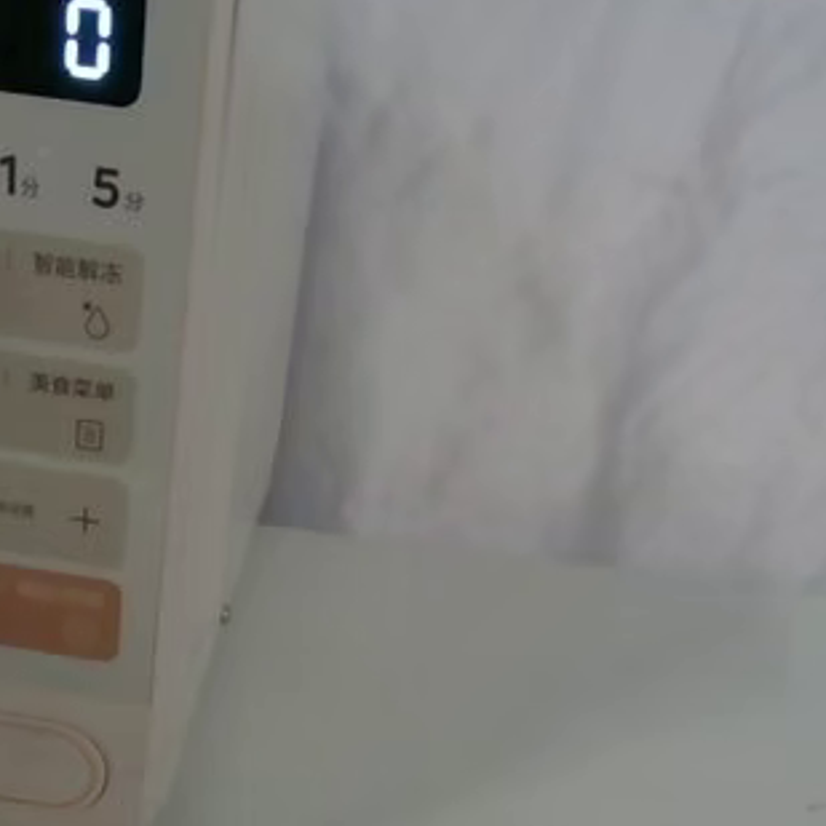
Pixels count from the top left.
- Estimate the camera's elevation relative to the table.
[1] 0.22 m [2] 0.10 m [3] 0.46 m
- [1] 0.22 m
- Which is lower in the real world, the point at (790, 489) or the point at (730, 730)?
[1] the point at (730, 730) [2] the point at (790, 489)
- [1] the point at (730, 730)
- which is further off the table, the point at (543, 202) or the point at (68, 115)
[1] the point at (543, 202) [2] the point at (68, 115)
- [2] the point at (68, 115)
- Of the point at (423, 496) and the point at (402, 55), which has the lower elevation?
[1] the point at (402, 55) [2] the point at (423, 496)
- [2] the point at (423, 496)
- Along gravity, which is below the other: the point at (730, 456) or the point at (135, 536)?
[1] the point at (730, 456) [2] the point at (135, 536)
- [1] the point at (730, 456)
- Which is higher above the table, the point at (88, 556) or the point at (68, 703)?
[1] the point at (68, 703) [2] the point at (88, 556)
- [2] the point at (88, 556)
